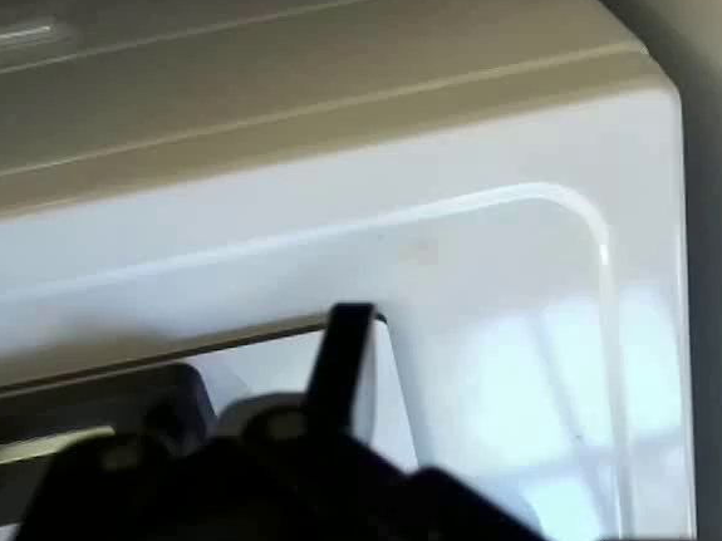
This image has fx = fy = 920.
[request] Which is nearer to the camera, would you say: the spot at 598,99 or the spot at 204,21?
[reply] the spot at 598,99
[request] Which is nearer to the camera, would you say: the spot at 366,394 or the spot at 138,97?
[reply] the spot at 366,394
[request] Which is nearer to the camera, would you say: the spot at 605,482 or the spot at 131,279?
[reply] the spot at 131,279
